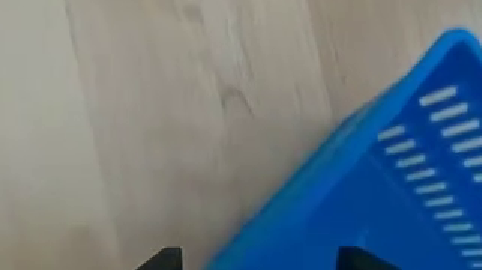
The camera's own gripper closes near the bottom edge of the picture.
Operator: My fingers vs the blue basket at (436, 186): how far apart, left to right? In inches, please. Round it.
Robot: 3 right
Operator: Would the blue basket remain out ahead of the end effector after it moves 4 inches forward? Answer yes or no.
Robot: No.
